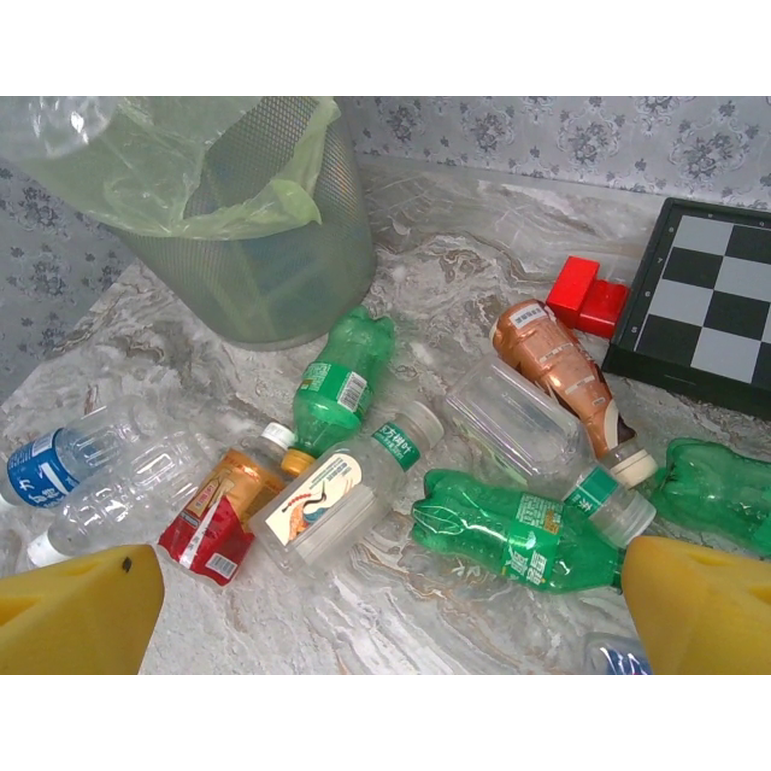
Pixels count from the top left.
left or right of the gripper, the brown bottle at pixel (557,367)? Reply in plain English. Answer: The brown bottle at pixel (557,367) is positioned to the gripper's right.
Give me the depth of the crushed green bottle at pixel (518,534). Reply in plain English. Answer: The photo places the crushed green bottle at pixel (518,534) at a depth of 301 millimeters.
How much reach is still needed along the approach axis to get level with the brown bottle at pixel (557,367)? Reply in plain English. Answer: Along where the gripper points, the separation between its tips and the brown bottle at pixel (557,367) is 262 millimeters.
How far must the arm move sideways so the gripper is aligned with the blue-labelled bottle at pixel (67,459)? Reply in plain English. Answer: Centering the tool tip on the blue-labelled bottle at pixel (67,459) calls for a sideways translation of 284 millimeters left.
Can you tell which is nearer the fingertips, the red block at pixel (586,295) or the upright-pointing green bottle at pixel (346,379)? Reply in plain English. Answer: Measured against the red block at pixel (586,295) and the upright-pointing green bottle at pixel (346,379), the gripper tips sit closer to the upright-pointing green bottle.
